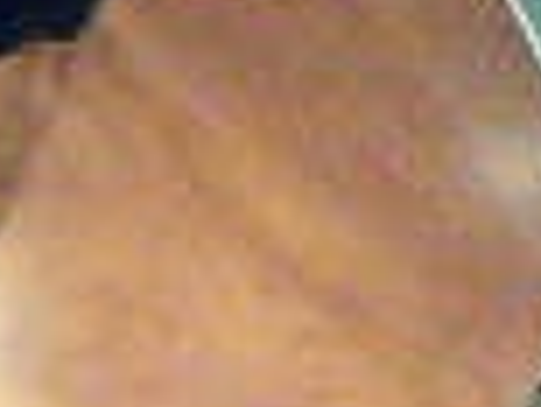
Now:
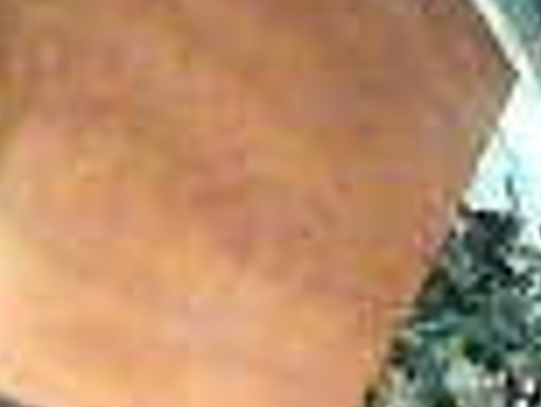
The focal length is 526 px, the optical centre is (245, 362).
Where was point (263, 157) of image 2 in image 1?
[339, 400]
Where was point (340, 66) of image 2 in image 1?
[435, 271]
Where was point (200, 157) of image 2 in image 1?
out of view
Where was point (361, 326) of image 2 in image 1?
out of view
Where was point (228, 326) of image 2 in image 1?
out of view
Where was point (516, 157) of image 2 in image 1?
out of view
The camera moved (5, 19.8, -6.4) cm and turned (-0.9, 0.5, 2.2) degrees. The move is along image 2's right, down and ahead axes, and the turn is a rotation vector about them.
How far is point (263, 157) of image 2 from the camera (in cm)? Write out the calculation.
Match in image 1: (339, 400)
Lens distortion: too large to triangulate
Depth by eye ≈ 44.2 cm
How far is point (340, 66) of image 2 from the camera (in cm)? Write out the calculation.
Match in image 1: (435, 271)
Lens distortion: too large to triangulate
Depth by eye ≈ 45.3 cm
